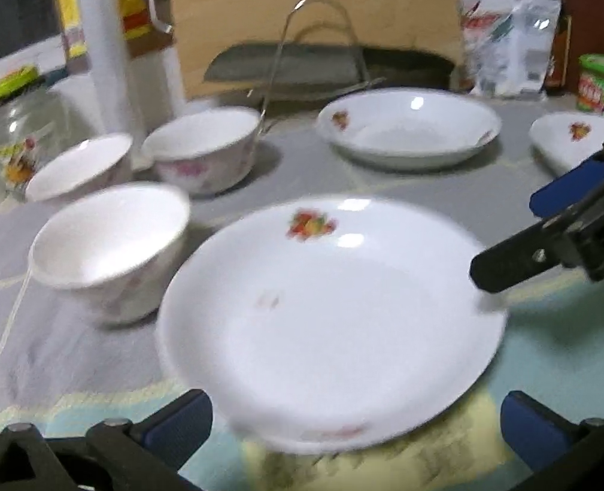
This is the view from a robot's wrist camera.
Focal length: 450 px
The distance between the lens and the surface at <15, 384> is 246 mm.
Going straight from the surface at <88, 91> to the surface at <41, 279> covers 386 mm.
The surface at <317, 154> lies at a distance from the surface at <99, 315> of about 268 mm.
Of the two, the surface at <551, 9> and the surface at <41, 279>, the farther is the surface at <551, 9>.
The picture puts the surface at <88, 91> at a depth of 523 mm.
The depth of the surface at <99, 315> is 261 mm.
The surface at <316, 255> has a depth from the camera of 300 mm.
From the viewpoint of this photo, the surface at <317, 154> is 444 mm away.
